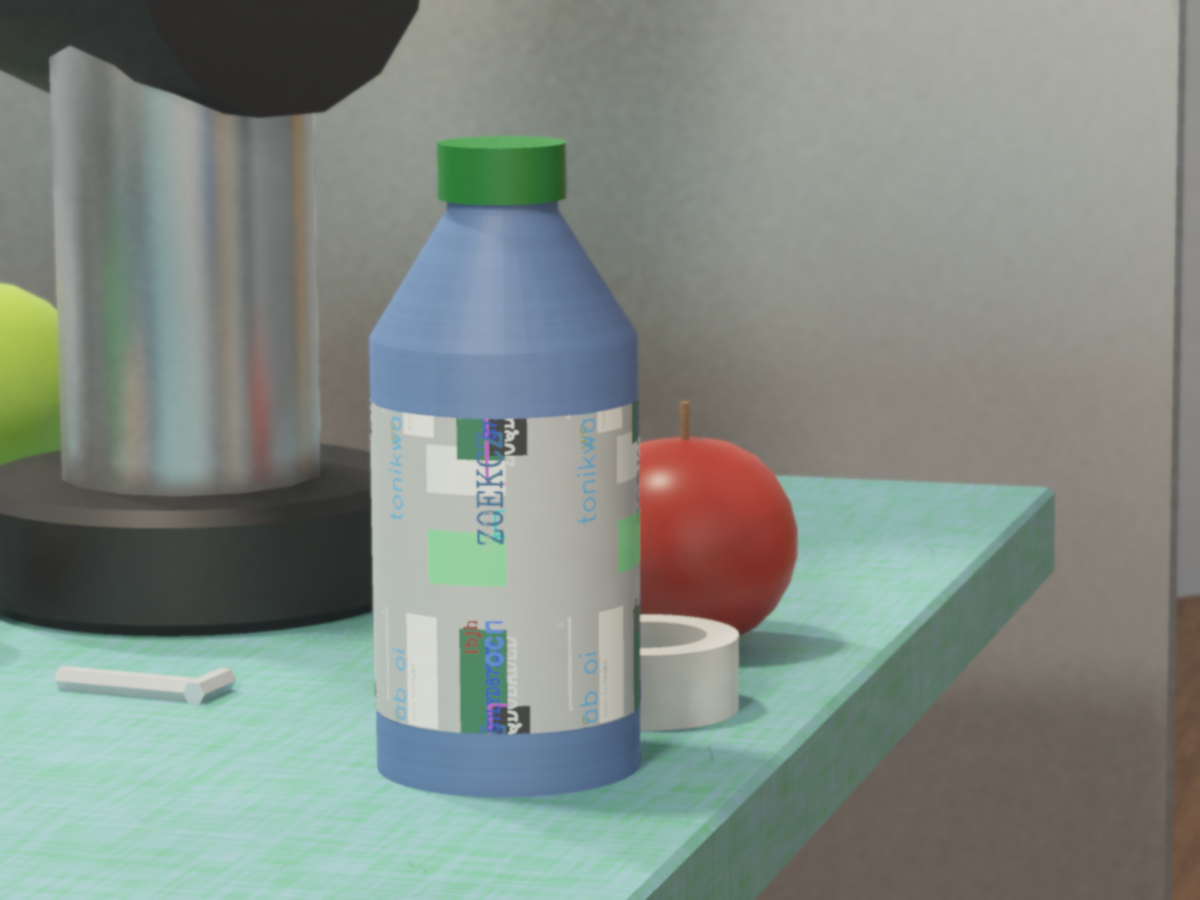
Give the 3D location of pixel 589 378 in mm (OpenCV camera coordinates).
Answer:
(-2, -16, 925)

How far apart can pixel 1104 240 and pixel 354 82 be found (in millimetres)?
462

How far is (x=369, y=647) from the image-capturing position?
1.09m

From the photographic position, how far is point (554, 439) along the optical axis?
92.2 cm

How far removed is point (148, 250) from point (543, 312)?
22.3cm

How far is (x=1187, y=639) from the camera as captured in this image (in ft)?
14.76

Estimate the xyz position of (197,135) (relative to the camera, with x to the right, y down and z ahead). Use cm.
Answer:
(-11.0, -8.6, 110.9)

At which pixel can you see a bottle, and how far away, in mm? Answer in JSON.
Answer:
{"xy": [505, 495], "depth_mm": 922}

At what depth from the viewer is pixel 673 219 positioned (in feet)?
5.07

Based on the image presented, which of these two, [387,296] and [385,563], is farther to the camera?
[387,296]

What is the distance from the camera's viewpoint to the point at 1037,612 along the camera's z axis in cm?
153.1

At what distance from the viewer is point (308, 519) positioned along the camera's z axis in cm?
111.0

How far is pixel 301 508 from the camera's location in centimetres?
111.2

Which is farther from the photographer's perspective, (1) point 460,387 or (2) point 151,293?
(2) point 151,293

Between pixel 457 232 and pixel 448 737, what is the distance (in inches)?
4.57

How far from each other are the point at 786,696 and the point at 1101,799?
1.732 feet

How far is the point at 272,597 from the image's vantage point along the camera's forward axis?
1.11m

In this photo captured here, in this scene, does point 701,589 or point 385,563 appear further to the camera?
point 701,589
